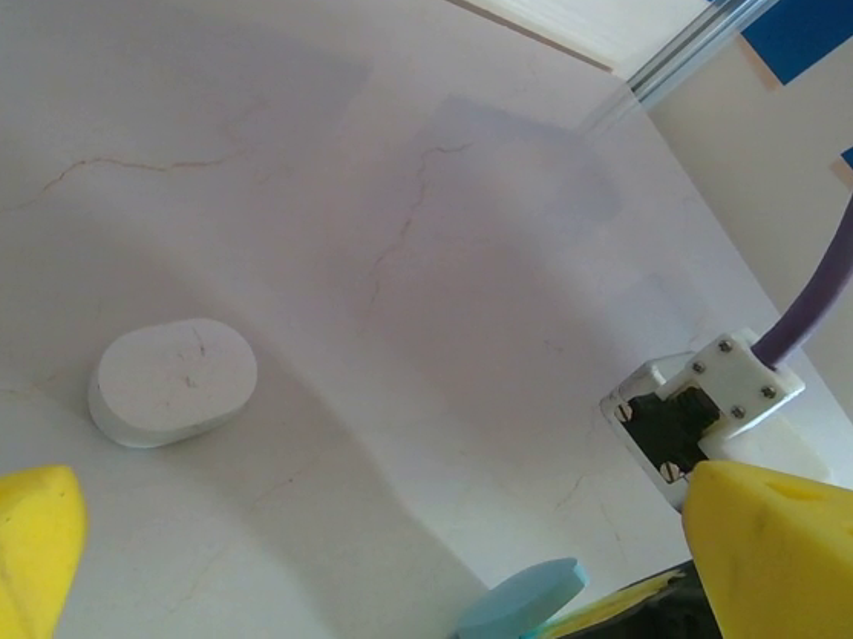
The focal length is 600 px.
[request] Which direction, right or left, would a robot push the blue lid to get it to the shut white oval case at (x=173, y=380)?
[reply] left
[request] Down or up in the picture: which way must the shut white oval case at (x=173, y=380) go to end up at the blue lid?
[reply] down
